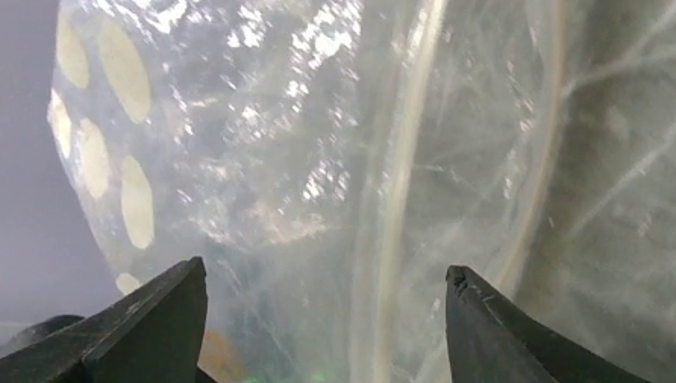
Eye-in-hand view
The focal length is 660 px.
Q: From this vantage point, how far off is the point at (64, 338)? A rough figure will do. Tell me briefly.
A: The point at (64, 338) sits 4 in from the camera.
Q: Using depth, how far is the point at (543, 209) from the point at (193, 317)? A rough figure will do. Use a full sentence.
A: In the real scene, the point at (543, 209) and the point at (193, 317) are separated by 3 in, point to point.
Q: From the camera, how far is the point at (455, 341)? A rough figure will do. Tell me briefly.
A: The point at (455, 341) is at a depth of 5 in.
